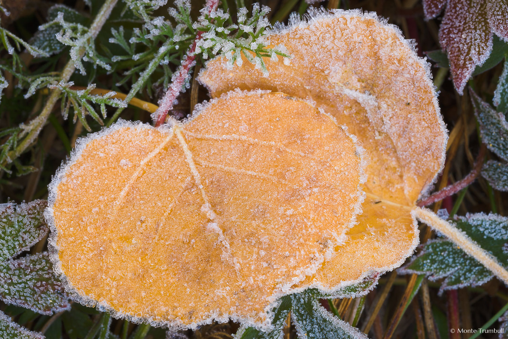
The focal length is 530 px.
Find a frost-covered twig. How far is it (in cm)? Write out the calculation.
Position in the image: (459, 183)
Endpoints: (420, 206), (486, 150)
Apparent span = √((486 − 420)² + (206 − 150)²) = 87 px
True span ≈ 1.5 cm
Depth = focal length × true span / apparent span = 530 × 1.5 / 87 = 9.1 cm
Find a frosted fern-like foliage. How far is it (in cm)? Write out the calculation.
Position in the image: (237, 37)
Endpoints: (192, 26), (288, 51)
Apparent span = √((288 − 192)² + (51 − 26)²) = 99 px
True span ≈ 1.3 cm
Depth = focal length × true span / apparent span = 530 × 1.3 / 99 = 7.0 cm
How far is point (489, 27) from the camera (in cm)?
7.5
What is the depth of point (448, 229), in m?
0.084
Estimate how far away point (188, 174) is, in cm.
7.0
